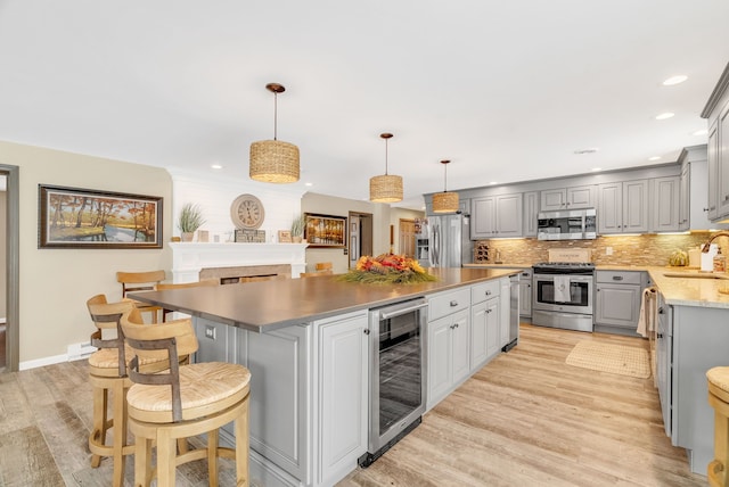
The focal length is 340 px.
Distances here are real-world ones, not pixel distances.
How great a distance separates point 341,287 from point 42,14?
226 centimetres

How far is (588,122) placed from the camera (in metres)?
3.20

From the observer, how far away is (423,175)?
547 centimetres

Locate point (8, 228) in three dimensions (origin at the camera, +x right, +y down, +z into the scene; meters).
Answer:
(-3.74, -0.16, 3.60)

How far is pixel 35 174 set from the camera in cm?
375

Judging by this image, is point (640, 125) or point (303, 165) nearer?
point (640, 125)

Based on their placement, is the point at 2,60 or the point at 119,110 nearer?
the point at 2,60

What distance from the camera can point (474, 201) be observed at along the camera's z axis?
659 centimetres

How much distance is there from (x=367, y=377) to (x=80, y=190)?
4184mm

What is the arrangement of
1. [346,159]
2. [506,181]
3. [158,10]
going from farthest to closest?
[506,181], [346,159], [158,10]

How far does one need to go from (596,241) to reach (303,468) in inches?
231

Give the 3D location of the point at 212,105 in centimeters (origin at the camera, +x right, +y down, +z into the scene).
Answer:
(-123, -112, 278)

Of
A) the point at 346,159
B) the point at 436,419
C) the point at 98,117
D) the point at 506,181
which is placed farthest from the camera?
the point at 506,181

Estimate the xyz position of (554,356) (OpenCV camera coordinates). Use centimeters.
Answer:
(215, 128, 388)

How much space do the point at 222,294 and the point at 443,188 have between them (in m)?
5.16

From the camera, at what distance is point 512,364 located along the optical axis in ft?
11.8

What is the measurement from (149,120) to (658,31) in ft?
12.2

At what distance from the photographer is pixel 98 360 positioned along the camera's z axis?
5.90 ft

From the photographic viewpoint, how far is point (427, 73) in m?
2.30

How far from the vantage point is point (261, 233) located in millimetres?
5898

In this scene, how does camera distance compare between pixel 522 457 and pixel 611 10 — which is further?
pixel 522 457

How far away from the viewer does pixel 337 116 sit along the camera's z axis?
3033 mm

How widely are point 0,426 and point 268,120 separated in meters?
3.03
